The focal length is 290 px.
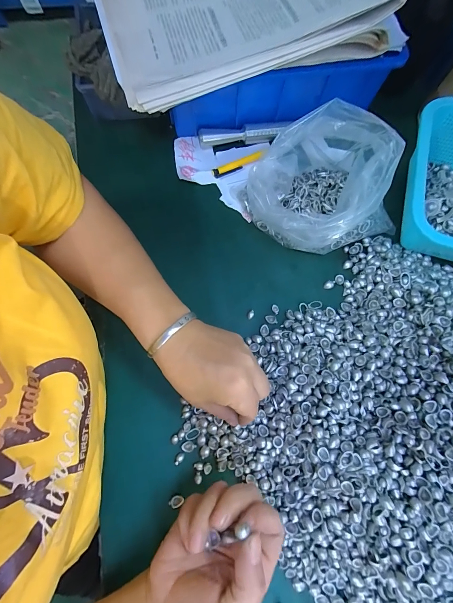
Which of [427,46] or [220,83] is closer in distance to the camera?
[220,83]

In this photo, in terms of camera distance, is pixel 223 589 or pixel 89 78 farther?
pixel 89 78

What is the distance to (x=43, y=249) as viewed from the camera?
0.819 ft

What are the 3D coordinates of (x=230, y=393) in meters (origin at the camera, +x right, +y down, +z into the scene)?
(0.003, 0.074, 0.231)

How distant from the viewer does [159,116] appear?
0.390 m

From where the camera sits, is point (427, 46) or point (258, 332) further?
point (427, 46)

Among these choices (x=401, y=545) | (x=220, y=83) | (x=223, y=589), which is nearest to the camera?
(x=223, y=589)

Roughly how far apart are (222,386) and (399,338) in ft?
0.674

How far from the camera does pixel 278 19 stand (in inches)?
11.33

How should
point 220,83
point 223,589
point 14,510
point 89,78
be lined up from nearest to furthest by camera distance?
point 14,510
point 223,589
point 220,83
point 89,78

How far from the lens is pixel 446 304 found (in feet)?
0.984

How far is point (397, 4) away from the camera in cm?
26.9

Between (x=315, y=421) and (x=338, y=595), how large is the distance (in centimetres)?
15.8

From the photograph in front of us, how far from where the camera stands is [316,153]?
0.354 m

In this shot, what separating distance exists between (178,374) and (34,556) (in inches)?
5.25

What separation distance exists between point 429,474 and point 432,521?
0.037 m

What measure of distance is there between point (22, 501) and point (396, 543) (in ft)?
0.969

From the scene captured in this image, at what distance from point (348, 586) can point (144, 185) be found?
48.2 cm

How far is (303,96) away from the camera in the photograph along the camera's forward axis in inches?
13.95

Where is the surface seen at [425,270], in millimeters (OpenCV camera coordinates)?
(229, -35, 332)

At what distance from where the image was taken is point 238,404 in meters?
0.239

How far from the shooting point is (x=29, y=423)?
0.170m

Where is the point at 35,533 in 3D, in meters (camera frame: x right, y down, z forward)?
(-0.111, 0.136, 0.168)
